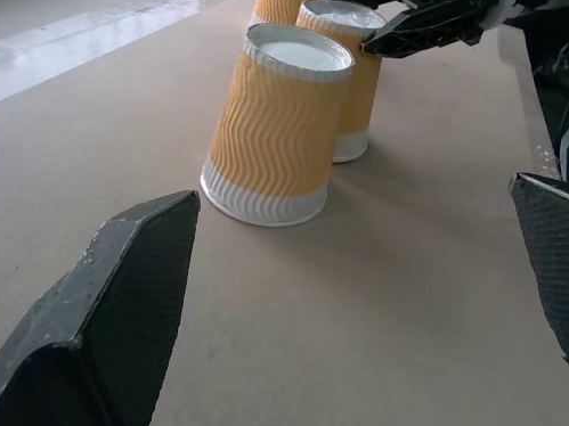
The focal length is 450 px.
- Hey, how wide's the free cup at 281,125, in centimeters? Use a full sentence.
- The free cup at 281,125 has a width of 5.7 centimeters.
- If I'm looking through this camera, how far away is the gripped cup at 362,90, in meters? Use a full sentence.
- Seen from the camera, the gripped cup at 362,90 lies at a depth of 0.270 meters.
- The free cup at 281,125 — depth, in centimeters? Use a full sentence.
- The camera is separated from the free cup at 281,125 by 20.2 centimeters.
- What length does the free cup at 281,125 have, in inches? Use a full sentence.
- End to end, the free cup at 281,125 spans about 4.0 inches.
